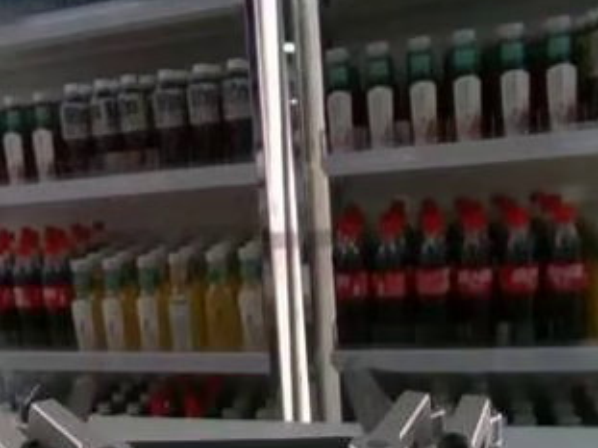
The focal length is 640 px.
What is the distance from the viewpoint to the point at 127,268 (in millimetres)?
1283

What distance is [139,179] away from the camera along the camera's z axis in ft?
4.019

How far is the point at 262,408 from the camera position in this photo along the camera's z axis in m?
1.339

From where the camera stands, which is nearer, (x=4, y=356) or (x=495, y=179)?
(x=4, y=356)

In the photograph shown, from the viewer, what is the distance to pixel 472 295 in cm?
115.4

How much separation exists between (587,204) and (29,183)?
3.855ft

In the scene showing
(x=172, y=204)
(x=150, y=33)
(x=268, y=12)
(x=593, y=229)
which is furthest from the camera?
(x=172, y=204)

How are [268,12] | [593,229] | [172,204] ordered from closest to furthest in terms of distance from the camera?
[268,12] < [593,229] < [172,204]

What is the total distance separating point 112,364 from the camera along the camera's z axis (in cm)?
124.3

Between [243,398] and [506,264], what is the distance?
601 millimetres

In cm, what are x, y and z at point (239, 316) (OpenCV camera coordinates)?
(-11.9, 17.9, 122.9)

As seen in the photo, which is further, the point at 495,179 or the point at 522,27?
the point at 495,179

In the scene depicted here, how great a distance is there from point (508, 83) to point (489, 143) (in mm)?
107

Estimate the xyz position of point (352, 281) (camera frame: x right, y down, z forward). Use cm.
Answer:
(9.2, 10.5, 117.5)

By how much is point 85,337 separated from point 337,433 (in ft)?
2.549

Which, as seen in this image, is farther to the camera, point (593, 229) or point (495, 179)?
point (495, 179)

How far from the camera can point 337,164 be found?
1.165 metres

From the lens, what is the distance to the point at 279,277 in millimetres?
1072

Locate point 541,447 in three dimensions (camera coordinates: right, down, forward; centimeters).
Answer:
(21.8, 20.4, 61.1)

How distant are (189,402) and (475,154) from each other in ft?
2.374

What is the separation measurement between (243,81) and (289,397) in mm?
595

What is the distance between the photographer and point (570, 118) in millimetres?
1147

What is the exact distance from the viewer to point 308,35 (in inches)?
45.23
